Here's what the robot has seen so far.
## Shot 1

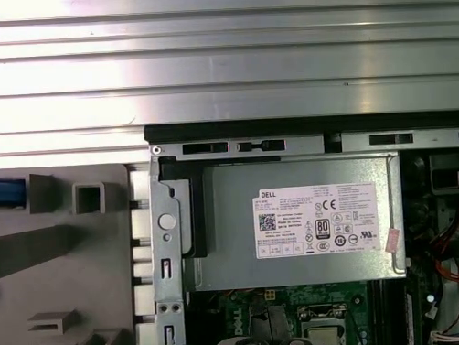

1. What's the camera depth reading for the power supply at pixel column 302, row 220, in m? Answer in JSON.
{"answer_m": 0.221}
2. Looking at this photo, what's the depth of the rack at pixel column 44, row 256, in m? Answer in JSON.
{"answer_m": 0.332}
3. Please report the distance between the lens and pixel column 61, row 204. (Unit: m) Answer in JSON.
{"answer_m": 0.378}
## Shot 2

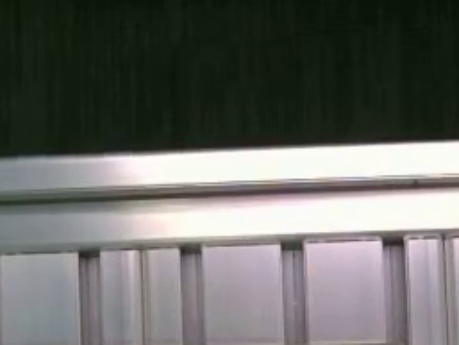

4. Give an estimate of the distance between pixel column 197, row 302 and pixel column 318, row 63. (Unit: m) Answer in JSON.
{"answer_m": 0.885}
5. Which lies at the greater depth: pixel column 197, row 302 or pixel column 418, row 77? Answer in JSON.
{"answer": "pixel column 418, row 77"}
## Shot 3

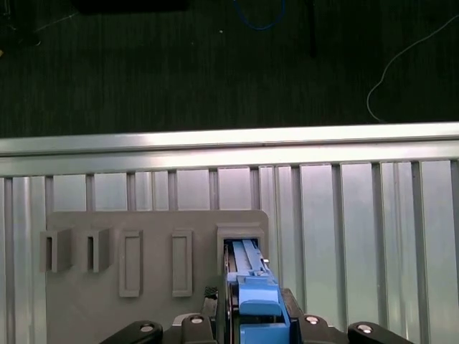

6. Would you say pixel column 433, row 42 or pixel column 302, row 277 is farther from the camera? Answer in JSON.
{"answer": "pixel column 433, row 42"}
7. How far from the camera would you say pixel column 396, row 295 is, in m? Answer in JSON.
{"answer_m": 0.275}
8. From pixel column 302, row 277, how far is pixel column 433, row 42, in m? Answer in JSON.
{"answer_m": 1.303}
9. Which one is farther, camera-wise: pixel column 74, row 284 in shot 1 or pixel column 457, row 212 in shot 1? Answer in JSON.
{"answer": "pixel column 74, row 284 in shot 1"}
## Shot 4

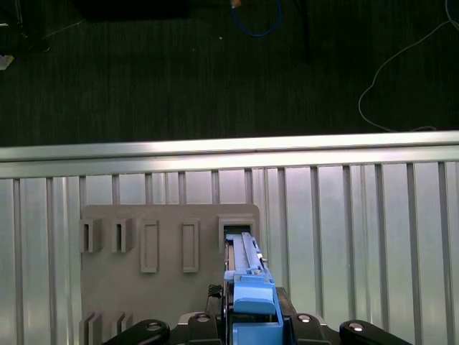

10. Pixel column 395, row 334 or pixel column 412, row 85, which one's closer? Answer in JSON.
{"answer": "pixel column 395, row 334"}
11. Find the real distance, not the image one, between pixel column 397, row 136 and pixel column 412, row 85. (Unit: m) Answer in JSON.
{"answer_m": 1.078}
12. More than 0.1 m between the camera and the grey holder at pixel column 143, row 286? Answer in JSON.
{"answer": true}
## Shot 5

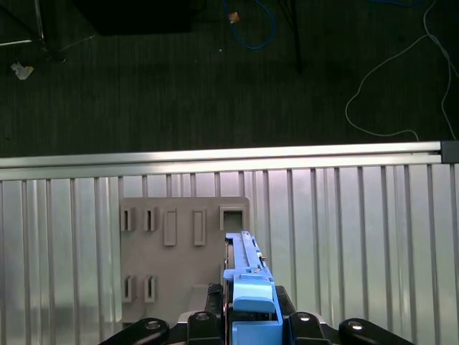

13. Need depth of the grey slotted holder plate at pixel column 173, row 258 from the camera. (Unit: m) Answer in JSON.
{"answer_m": 0.453}
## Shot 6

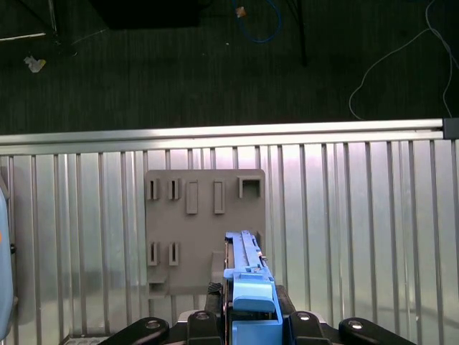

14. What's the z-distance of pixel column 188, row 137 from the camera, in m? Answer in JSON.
{"answer_m": 0.503}
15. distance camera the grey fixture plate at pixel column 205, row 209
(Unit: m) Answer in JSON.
{"answer_m": 0.489}
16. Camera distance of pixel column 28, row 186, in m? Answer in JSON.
{"answer_m": 0.496}
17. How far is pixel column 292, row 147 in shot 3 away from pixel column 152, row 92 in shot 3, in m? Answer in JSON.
{"answer_m": 0.941}
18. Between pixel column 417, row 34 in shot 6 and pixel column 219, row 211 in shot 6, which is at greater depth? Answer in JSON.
{"answer": "pixel column 417, row 34 in shot 6"}
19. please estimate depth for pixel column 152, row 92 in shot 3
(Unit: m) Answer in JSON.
{"answer_m": 1.095}
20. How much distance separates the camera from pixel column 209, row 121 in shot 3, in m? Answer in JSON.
{"answer_m": 1.092}
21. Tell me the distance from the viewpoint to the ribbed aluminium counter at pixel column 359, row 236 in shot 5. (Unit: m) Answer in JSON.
{"answer_m": 0.473}
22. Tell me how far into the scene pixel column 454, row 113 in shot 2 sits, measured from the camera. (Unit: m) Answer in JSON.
{"answer_m": 1.081}
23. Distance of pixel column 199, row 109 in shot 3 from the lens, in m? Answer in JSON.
{"answer_m": 1.094}
